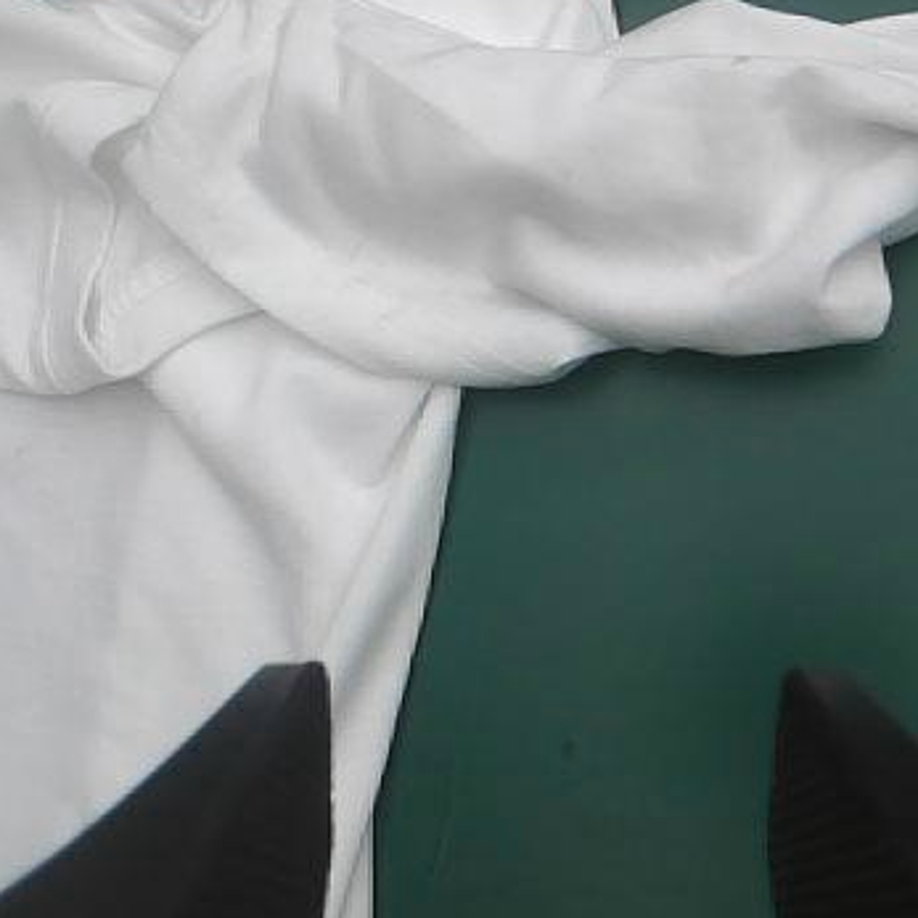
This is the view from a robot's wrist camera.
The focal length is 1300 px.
**How much more must the gripper move forward for its fingers to be level with the white cloth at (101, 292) in m?**
0.274

**Quick one: lateral offset from the jaws to the white cloth in m? Count left as positive.**
0.131

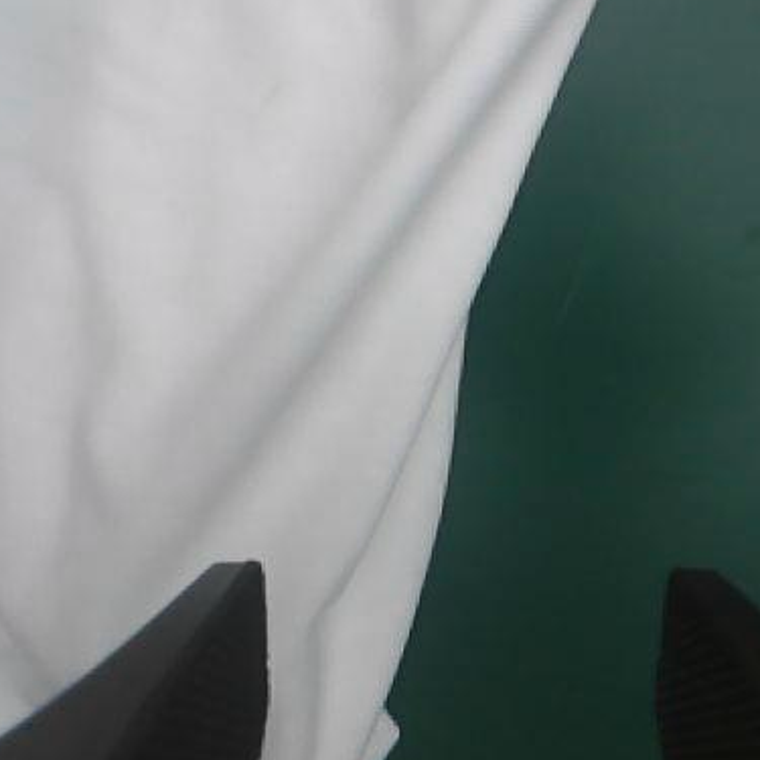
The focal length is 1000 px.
**How much more must the gripper move forward for its fingers to be level with the white cloth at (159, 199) in m?**
0.096

**Quick one: lateral offset from the jaws to the white cloth in m? Positive means left.**
0.060

